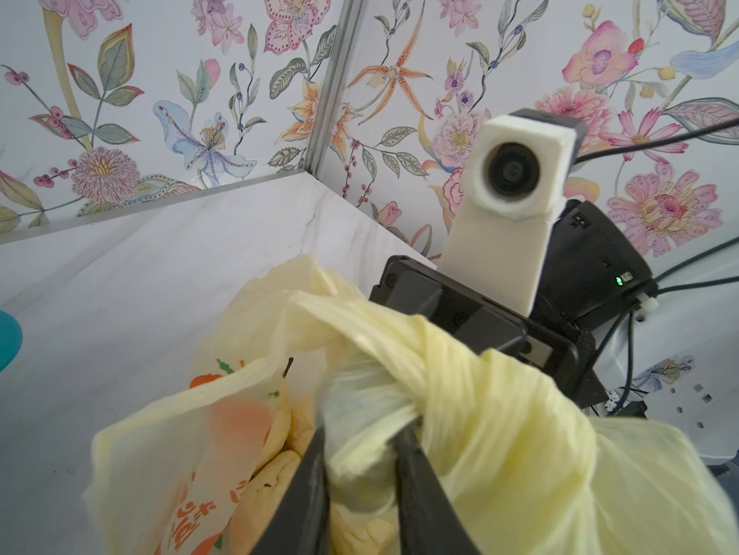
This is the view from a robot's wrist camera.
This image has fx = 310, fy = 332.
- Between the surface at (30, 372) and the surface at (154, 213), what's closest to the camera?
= surface at (30, 372)
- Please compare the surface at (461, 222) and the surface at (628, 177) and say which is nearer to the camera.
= surface at (461, 222)
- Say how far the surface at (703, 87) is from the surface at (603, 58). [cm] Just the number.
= 14.3
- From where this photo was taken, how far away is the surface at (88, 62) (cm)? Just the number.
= 38.2
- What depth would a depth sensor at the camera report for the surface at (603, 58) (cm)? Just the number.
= 50.8
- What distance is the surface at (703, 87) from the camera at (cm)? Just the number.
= 46.8
